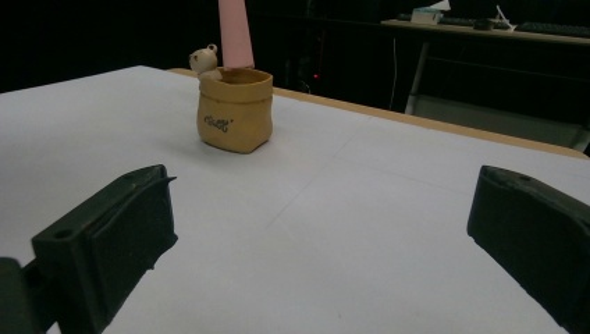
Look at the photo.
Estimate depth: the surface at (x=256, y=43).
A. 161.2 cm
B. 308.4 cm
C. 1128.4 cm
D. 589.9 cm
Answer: A
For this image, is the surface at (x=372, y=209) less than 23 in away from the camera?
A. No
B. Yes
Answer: B
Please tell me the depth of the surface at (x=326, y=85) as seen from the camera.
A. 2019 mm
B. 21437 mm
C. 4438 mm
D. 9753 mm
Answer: A
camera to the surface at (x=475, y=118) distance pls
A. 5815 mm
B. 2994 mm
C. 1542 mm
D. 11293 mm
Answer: C
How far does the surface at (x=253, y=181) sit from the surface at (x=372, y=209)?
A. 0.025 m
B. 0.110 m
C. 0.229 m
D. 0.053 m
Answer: B
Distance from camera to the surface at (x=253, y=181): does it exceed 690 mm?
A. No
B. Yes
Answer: A
